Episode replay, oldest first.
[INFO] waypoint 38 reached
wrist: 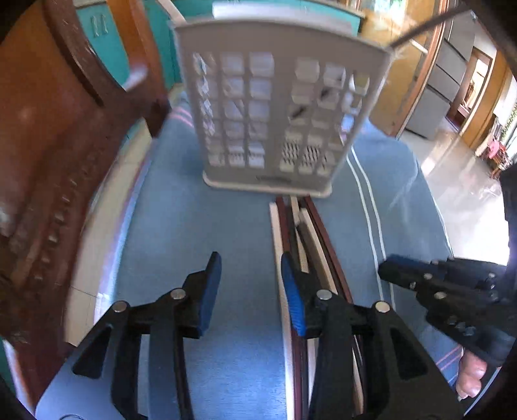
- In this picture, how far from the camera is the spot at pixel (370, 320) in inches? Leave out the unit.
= 2.4
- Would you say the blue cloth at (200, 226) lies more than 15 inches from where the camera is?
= no
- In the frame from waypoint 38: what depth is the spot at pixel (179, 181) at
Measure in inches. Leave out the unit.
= 7.4
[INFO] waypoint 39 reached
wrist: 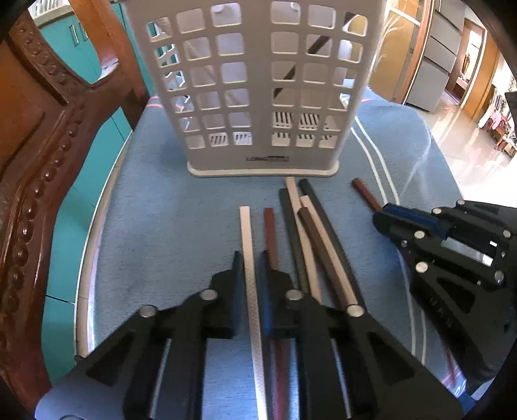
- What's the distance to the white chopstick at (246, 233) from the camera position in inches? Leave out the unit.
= 5.0
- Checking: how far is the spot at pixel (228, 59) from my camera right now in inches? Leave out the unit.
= 3.1
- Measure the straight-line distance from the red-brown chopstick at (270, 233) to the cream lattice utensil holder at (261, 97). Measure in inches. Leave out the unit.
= 3.3
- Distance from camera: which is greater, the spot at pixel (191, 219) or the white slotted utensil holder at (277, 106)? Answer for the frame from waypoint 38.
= spot at pixel (191, 219)
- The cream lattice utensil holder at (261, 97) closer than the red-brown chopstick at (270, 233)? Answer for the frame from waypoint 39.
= yes
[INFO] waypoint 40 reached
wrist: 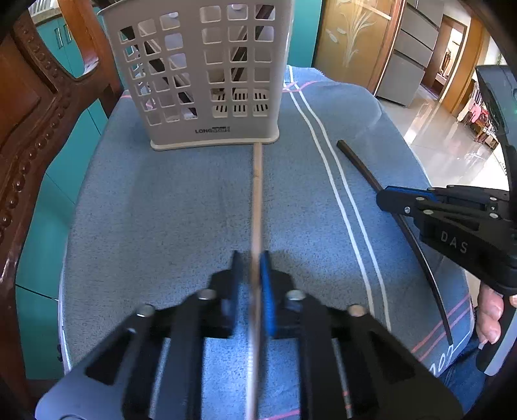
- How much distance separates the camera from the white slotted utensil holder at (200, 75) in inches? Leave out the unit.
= 4.7
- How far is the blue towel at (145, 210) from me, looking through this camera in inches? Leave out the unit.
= 5.4
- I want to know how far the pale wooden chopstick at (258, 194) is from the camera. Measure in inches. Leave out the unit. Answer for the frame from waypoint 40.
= 5.7
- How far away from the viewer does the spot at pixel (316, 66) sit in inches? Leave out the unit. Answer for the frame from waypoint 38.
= 3.2
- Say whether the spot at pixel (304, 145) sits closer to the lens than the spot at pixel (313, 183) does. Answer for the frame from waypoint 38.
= yes
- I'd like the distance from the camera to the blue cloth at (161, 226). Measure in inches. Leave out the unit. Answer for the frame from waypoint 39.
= 5.2
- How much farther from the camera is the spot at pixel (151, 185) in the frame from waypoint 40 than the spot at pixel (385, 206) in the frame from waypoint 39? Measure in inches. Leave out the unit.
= 1.0
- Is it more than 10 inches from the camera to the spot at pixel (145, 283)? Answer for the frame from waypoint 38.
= no
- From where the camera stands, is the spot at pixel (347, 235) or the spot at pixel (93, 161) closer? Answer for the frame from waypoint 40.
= spot at pixel (347, 235)
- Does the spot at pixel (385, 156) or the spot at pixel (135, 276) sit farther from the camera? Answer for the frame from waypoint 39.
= spot at pixel (385, 156)
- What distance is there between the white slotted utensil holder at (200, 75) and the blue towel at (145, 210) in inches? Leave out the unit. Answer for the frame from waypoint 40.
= 4.3
